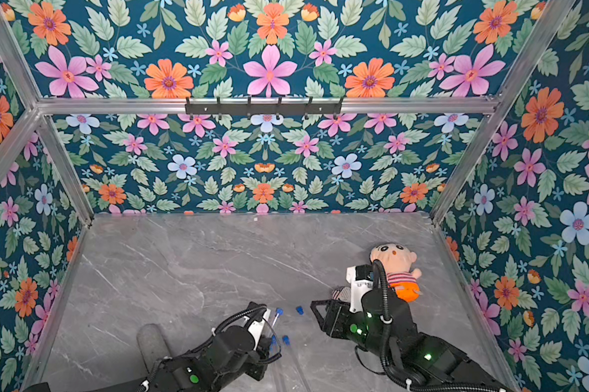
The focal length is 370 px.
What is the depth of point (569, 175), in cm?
76.8
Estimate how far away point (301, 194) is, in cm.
120.2
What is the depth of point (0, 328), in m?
0.856
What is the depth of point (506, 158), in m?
0.954
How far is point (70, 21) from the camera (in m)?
0.811
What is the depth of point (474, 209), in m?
1.083
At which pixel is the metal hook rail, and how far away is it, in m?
(219, 109), 0.942 m
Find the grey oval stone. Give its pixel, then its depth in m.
(152, 344), 0.910 m
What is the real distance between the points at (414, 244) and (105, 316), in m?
0.950
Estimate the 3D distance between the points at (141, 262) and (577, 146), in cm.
108.6
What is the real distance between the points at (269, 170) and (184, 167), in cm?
26.4
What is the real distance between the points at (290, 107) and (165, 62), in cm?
32.5
